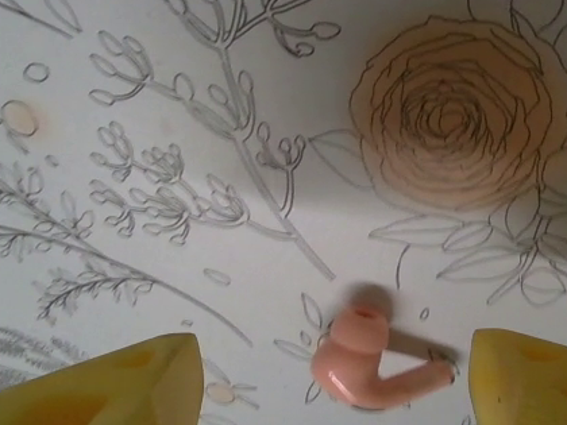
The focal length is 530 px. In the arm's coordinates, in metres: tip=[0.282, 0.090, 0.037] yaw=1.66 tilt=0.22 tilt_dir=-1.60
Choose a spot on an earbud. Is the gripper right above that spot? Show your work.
Earbud: pixel (369, 364)
Going straight down, the gripper lands at: (360, 265)
Error right in the picture ≈ 0.003 m
Error up in the picture ≈ -0.018 m
Picture right, in the arm's axes = (cos(yaw), sin(yaw)) = (cos(1.66), sin(1.66)) = (-0.089, 0.996)
Picture up, in the arm's axes = (-sin(yaw), cos(yaw)) = (-0.996, -0.089)
Move = error right · picture right + error up · picture up = 0.003 · (-0.089, 0.996) + (-0.018) · (-0.996, -0.089) = (0.018, 0.005) m
Target = tip + move = (0.282, 0.090) + (0.018, 0.005) = (0.300, 0.095) m
Length of the move = √(0.018² + 0.005²) = 0.019 m
Lined up (within 0.02 m)? 0.019 < 0.02, so yes
